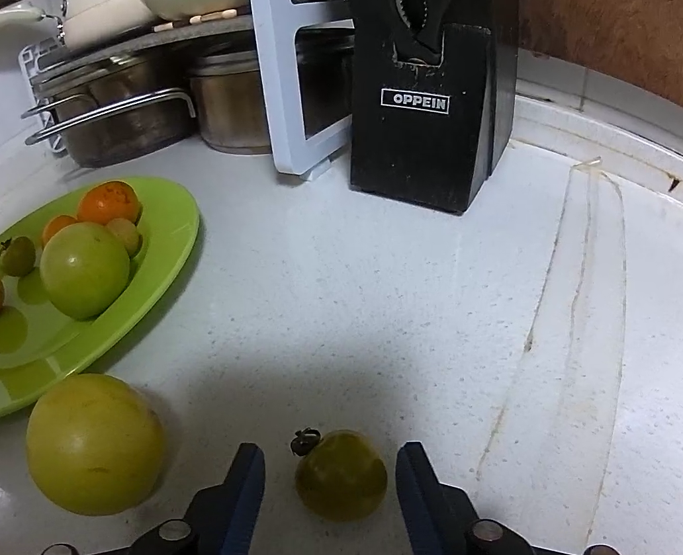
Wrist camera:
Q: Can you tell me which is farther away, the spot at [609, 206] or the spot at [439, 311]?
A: The spot at [609, 206].
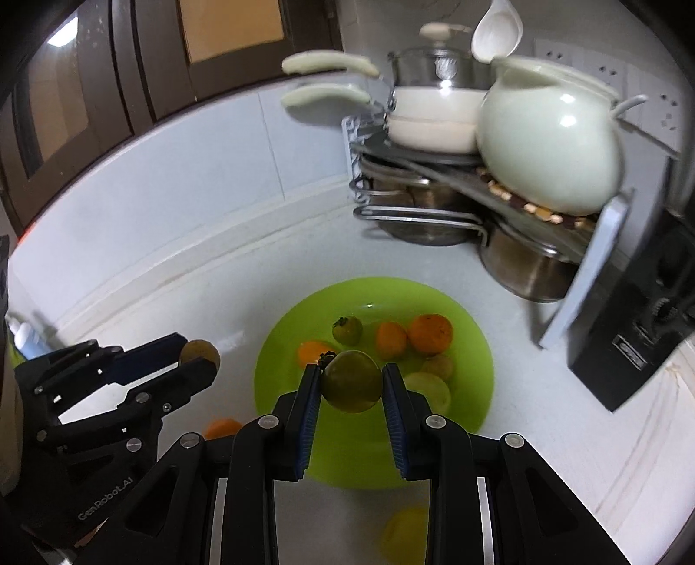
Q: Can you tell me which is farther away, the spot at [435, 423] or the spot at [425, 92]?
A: The spot at [425, 92].
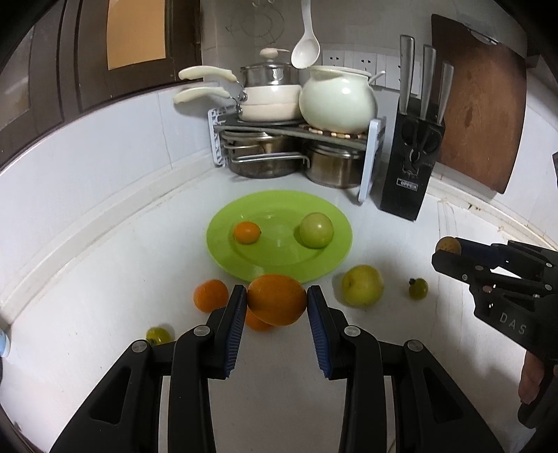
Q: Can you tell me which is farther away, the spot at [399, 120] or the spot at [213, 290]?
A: The spot at [399, 120].
